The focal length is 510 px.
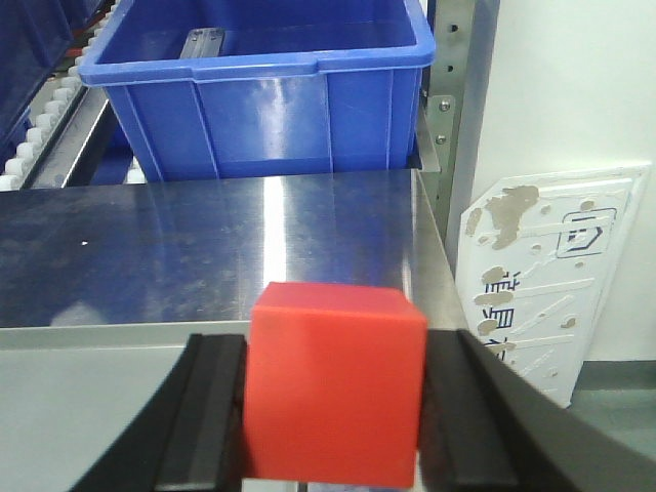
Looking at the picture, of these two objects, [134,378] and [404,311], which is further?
[134,378]

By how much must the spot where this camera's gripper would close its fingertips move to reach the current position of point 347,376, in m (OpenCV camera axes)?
(0.003, -0.003, -0.027)

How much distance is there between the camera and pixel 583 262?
98.0 centimetres

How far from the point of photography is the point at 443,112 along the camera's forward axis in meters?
0.70

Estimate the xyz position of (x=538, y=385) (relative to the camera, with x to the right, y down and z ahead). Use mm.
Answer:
(486, 369, 1187)

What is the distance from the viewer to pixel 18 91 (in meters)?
0.79

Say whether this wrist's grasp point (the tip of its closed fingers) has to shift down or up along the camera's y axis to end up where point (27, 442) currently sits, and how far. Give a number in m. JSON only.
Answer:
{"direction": "down", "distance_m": 0.111}

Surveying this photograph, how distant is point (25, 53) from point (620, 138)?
96.9cm

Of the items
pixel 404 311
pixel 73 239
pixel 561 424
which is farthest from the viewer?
pixel 73 239

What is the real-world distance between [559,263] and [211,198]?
0.70m

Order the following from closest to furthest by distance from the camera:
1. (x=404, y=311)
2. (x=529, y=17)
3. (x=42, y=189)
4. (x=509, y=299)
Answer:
1. (x=404, y=311)
2. (x=42, y=189)
3. (x=529, y=17)
4. (x=509, y=299)

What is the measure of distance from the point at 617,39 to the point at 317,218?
549 millimetres

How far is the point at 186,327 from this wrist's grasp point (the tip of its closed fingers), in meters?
0.29

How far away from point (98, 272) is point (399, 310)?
17.26 inches

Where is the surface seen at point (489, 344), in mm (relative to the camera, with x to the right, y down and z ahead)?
(342, 251, 1087)

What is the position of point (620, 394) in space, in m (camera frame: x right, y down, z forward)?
(0.728, 0.417, 1.278)

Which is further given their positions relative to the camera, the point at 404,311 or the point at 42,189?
the point at 42,189

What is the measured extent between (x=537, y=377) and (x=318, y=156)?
34.20 inches

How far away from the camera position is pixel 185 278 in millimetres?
462

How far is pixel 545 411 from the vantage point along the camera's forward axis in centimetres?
7.8

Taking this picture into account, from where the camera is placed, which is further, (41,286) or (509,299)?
(509,299)

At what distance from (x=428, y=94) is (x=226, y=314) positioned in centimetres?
42.9

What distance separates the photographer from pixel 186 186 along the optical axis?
589mm

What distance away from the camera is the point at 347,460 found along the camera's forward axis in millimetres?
93

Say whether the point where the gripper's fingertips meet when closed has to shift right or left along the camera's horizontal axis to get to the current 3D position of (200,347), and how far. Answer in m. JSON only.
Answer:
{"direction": "left", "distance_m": 0.026}

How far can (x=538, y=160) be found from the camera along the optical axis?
0.86m

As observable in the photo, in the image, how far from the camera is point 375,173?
59.0 centimetres
